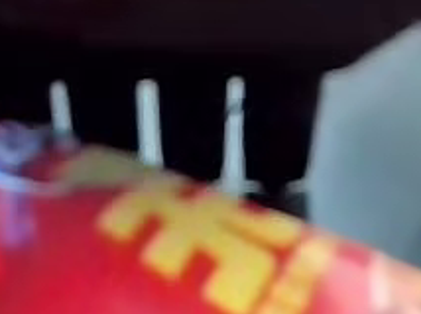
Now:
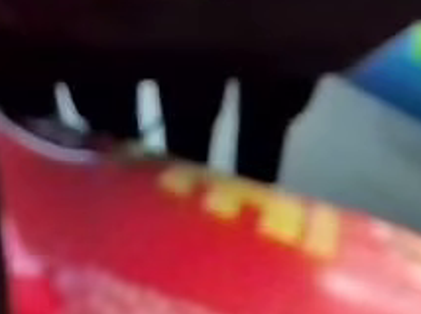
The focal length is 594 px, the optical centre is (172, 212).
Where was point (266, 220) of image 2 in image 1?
moved
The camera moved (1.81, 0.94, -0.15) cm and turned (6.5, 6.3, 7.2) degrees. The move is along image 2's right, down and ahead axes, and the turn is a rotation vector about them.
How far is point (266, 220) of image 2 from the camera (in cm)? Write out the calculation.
Match in image 1: it moved, so can't triangulate
Depth: about 9.3 cm
